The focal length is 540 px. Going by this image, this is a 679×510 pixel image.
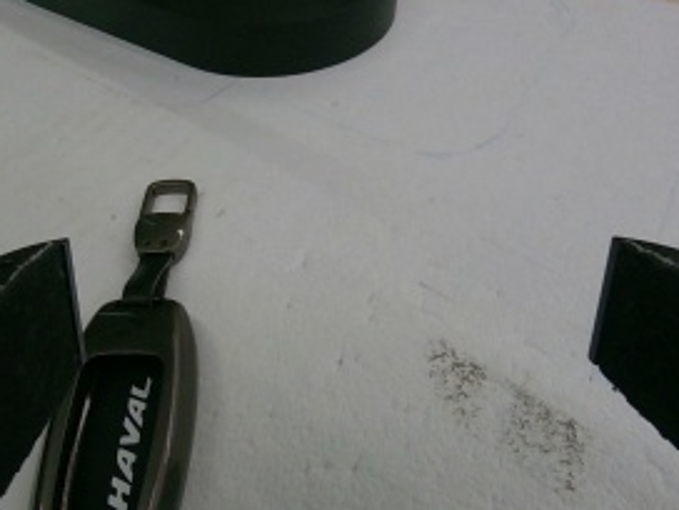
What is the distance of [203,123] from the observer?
0.832 ft

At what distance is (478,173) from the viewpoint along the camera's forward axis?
0.237 m

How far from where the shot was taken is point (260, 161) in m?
0.237

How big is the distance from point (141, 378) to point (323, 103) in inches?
6.53

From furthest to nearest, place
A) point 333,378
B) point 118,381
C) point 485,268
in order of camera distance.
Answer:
point 485,268 > point 333,378 > point 118,381

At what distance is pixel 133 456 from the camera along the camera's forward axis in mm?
137

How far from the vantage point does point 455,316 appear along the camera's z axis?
0.191 m

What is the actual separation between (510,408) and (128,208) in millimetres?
159

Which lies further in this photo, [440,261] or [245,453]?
[440,261]

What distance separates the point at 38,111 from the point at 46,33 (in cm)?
8.2

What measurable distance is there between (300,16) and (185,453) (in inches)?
10.37

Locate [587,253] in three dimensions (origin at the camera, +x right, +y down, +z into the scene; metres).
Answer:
(0.090, -0.001, 0.211)

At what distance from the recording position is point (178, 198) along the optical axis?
219 millimetres

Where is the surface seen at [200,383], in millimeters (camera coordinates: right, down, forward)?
(-44, 41, 170)

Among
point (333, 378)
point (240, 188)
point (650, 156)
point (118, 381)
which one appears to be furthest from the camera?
point (650, 156)

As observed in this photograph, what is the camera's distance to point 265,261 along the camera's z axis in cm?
20.2

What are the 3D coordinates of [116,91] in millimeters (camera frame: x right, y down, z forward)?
(-116, -85, 269)

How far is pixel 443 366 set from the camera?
0.585 feet

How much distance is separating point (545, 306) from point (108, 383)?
0.473 ft

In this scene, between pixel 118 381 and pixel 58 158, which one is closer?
pixel 118 381

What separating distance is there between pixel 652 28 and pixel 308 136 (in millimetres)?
211

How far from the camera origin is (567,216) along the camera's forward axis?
8.75 inches
